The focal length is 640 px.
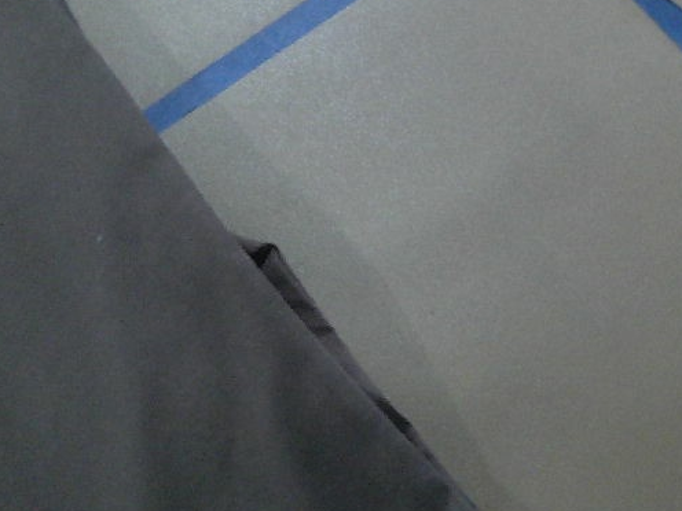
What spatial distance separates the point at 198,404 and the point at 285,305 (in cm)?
3.8

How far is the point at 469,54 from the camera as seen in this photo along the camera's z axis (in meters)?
0.201

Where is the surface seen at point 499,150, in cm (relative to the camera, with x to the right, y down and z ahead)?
(4.9, -3.2, 19.3)

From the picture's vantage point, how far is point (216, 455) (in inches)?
7.17

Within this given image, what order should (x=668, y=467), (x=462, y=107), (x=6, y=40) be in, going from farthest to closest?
(x=6, y=40) → (x=462, y=107) → (x=668, y=467)

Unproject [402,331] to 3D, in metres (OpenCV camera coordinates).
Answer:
(0.018, 0.022, 0.185)

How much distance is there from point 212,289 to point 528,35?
12.7cm

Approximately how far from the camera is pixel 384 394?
0.595ft

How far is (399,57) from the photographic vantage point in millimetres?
204

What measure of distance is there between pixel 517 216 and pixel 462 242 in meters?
0.018

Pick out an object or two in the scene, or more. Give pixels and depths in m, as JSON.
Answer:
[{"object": "shirt", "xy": [94, 390], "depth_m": 0.191}]

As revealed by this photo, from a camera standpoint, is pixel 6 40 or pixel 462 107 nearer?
pixel 462 107

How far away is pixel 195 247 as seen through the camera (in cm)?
19.5

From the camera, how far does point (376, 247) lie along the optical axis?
191mm

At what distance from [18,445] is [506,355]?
0.145 meters

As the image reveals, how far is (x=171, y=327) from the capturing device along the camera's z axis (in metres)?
0.191

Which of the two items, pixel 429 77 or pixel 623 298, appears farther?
pixel 429 77

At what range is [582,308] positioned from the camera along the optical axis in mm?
180
